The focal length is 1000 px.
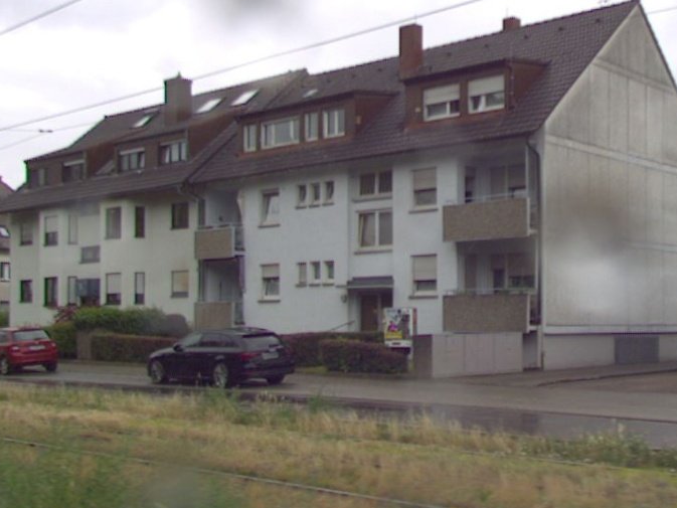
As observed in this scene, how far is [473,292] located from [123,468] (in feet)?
72.0

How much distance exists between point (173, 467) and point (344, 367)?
16.4 metres

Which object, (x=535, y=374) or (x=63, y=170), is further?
(x=63, y=170)

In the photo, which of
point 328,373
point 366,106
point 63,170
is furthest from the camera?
point 63,170

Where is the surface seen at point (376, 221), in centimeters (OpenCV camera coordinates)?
(136, -106, 3453)

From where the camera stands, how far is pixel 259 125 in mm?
39602

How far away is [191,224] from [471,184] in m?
13.8

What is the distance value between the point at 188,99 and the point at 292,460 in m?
38.7

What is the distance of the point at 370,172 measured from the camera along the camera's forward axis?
34351mm

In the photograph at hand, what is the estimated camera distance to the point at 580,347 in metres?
30.3

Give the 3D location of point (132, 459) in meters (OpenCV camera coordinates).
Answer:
(-2.46, 2.41, 12.30)

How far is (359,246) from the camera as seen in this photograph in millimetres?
35130

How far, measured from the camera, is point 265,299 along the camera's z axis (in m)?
38.4

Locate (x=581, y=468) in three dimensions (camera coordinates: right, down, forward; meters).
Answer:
(2.79, 2.38, 11.19)

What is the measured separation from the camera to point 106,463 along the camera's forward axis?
1144cm

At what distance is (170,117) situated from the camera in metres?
47.9

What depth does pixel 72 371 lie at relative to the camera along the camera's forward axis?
3794 cm

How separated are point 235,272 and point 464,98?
1353 cm

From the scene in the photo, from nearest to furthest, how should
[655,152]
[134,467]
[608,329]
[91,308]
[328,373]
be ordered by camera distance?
1. [134,467]
2. [328,373]
3. [608,329]
4. [655,152]
5. [91,308]

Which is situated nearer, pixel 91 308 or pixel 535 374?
pixel 535 374

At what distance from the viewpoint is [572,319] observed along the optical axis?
2999 centimetres

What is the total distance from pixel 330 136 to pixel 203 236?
23.2ft
